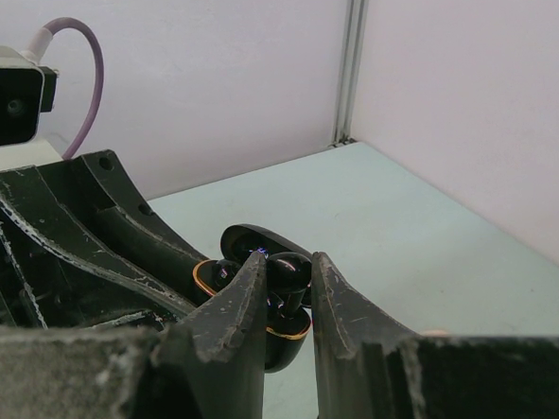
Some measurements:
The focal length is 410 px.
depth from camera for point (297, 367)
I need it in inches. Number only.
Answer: 19.2
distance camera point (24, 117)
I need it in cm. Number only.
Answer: 20.0
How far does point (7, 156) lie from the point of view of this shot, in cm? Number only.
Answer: 20.0
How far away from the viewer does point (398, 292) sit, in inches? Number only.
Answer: 23.1
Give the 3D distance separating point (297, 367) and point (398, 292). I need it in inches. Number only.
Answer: 7.7
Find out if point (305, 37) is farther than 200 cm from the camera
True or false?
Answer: false
